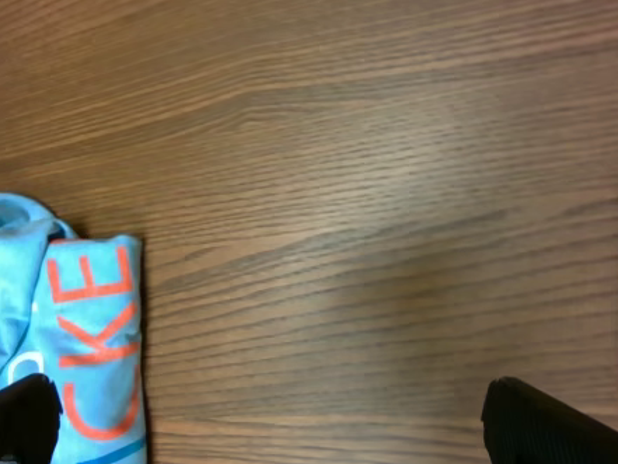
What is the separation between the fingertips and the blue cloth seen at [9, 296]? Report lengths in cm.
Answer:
approx. 28.8 cm
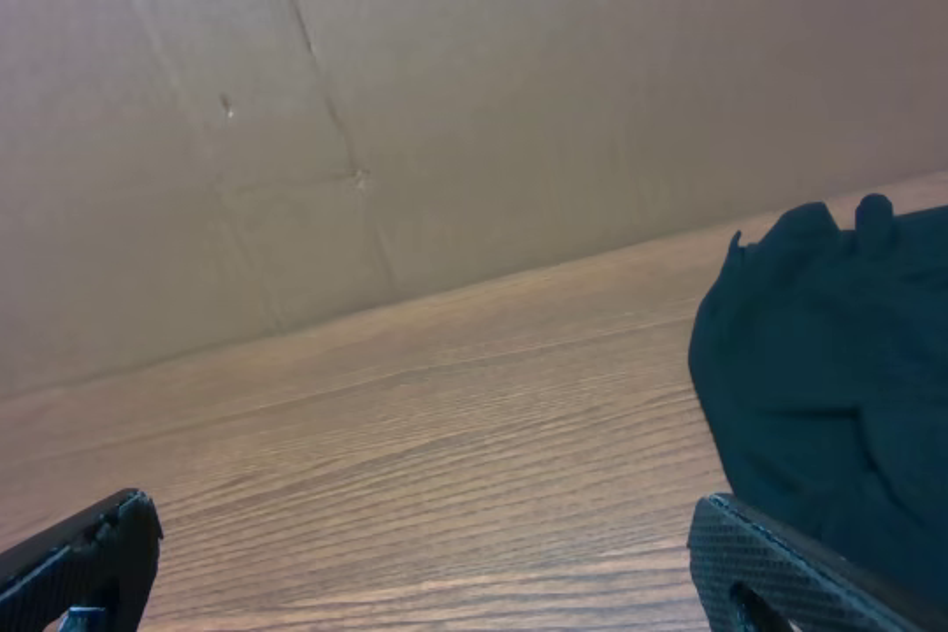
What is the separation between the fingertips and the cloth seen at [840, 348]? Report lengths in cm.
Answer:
approx. 37.8 cm
